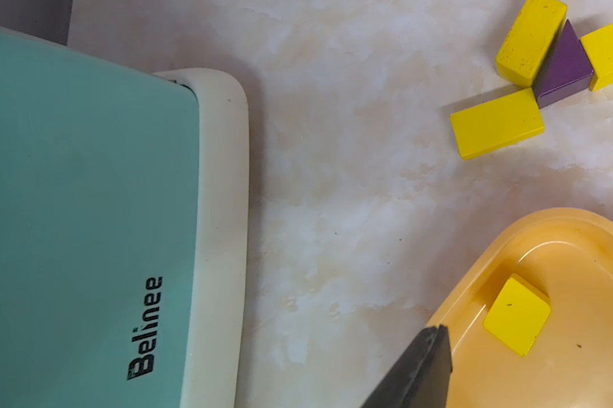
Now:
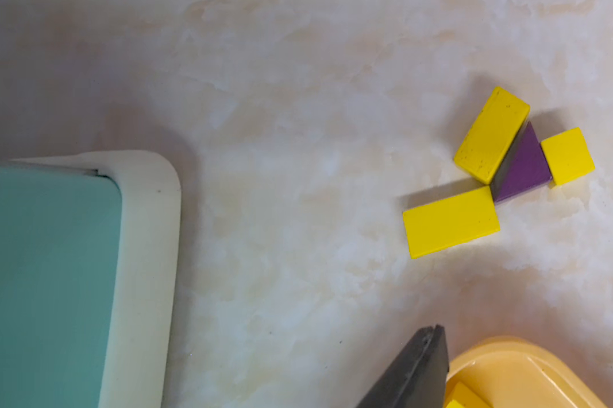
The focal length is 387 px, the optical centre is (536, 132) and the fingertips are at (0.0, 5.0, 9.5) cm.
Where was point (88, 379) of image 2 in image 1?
[183, 255]
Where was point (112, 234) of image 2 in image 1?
[194, 133]
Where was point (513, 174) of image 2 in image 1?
[555, 71]
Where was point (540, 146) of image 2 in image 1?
[580, 42]
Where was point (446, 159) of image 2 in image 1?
[488, 69]
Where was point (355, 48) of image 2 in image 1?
out of view
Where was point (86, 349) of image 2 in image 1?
[180, 228]
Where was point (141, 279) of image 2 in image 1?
[220, 176]
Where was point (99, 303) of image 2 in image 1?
[187, 192]
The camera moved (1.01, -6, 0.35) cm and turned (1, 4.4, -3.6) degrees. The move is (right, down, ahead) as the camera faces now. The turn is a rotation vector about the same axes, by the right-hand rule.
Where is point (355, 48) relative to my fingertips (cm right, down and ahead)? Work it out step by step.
In image 1: out of view, so can't triangulate
Estimated depth ≈ 29.1 cm
Right of the camera ≈ -13.7 cm
Down from the camera ≈ -6.0 cm
From the fingertips = (right, down, depth) - fingertips = (-13.7, -6.0, 29.1) - (0.0, 5.0, 9.5) = (-13.7, -11.0, 19.6) cm
Would closing now pinch that exact spot? no
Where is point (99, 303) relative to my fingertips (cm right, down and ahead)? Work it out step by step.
In image 1: (187, 192)
Lens distortion: small
Corrected for the turn = (187, 192) rotated by (-1, -4.4, 3.6) degrees = (124, 179)
Shift in y = 179 - 303 = -124 px
Pixels from centre = 179 - 132 = 47 px
Depth = (focal length * move down - pixels from centre * move ahead) / shift = (387 * (-6) - 47 * 0.35) / (-124) = (-2322 - 16.45) / (-124) = -2338.45 / (-124) = 18.9 cm
Right of the camera ≈ -21.4 cm
Down from the camera ≈ 7.9 cm
From the fingertips = (right, down, depth) - fingertips = (-21.4, 7.9, 18.9) - (0.0, 5.0, 9.5) = (-21.4, 2.9, 9.4) cm
Would closing now pinch that exact spot? no
